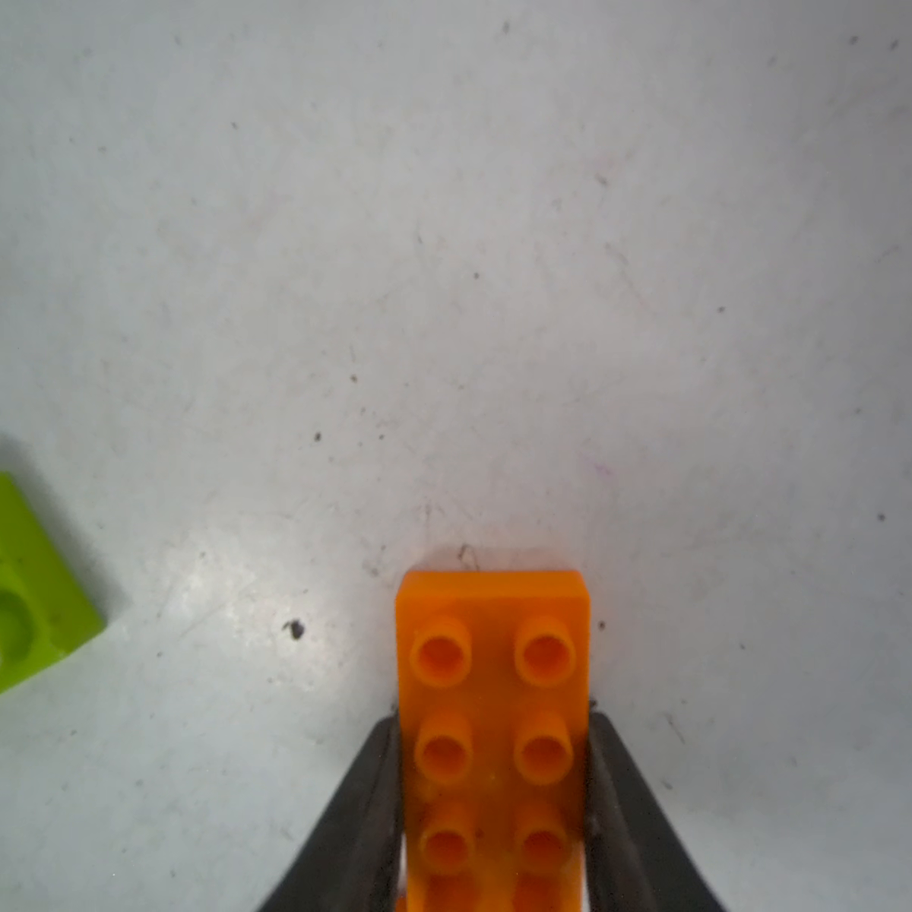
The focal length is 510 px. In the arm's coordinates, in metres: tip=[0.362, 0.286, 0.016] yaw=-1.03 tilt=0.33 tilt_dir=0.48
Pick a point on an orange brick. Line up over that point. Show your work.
Orange brick: pixel (490, 670)
Where the gripper would land: (500, 748)
Error right in the picture ≈ -0.003 m
Error up in the picture ≈ 0.020 m
Picture right, in the arm's axes = (cos(yaw), sin(yaw)) = (cos(-1.03), sin(-1.03)) = (0.515, -0.857)
Picture up, in the arm's axes = (-sin(yaw), cos(yaw)) = (0.857, 0.515)
Move = error right × picture right + error up × picture up = -0.003 × (0.515, -0.857) + 0.020 × (0.857, 0.515) = (0.016, 0.013) m
Goal = tip + move = (0.362, 0.286) + (0.016, 0.013) = (0.378, 0.299) m
Distance to move = √(0.016² + 0.013²) = 0.021 m
Lined up before the move (within 0.02 m)? 0.021 ≥ 0.02, so no
